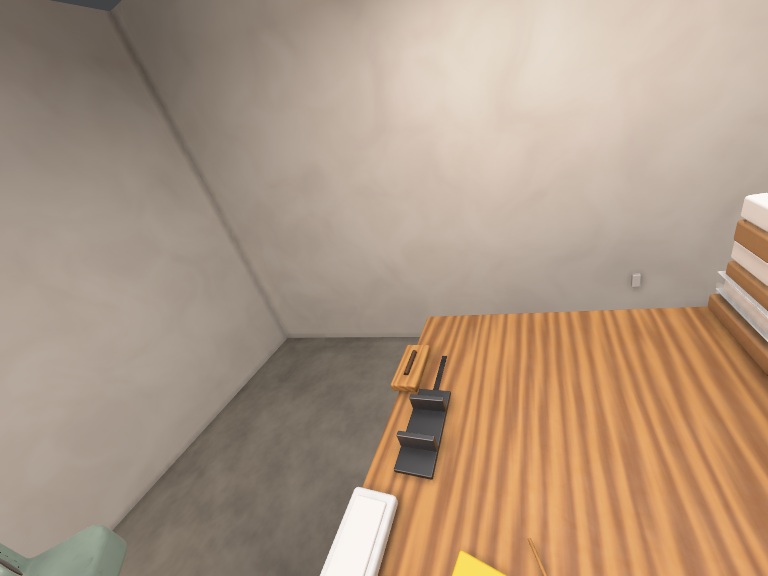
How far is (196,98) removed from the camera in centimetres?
200.2

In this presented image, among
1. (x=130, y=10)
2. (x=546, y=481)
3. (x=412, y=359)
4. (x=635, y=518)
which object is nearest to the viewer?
(x=635, y=518)

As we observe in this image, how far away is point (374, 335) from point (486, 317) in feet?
4.957

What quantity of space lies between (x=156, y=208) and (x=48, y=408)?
49.64 inches

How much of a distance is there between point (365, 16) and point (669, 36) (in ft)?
4.167

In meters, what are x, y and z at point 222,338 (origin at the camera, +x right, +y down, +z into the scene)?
(-1.274, 0.398, 2.402)

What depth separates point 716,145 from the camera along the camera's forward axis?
128.4cm

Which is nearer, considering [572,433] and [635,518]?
[635,518]

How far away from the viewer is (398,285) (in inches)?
87.84

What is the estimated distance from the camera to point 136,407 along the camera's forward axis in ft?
6.102

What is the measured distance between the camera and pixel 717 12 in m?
1.105

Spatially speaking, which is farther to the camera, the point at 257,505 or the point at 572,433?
the point at 257,505

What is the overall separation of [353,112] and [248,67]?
695mm

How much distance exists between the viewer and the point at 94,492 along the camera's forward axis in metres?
1.659

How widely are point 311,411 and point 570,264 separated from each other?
6.107 ft

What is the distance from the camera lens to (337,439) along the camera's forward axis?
180.1cm

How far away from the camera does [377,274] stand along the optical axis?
7.363ft

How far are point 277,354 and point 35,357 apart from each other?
60.21 inches

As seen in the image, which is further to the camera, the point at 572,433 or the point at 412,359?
the point at 412,359

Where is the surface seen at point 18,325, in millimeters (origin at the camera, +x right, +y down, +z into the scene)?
(-1754, 180, 1461)

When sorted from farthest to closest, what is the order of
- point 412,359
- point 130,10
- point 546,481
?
point 130,10
point 412,359
point 546,481

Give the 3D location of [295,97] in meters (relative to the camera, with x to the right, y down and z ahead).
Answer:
(-0.517, -1.113, 1.779)

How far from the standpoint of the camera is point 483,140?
1.567 m
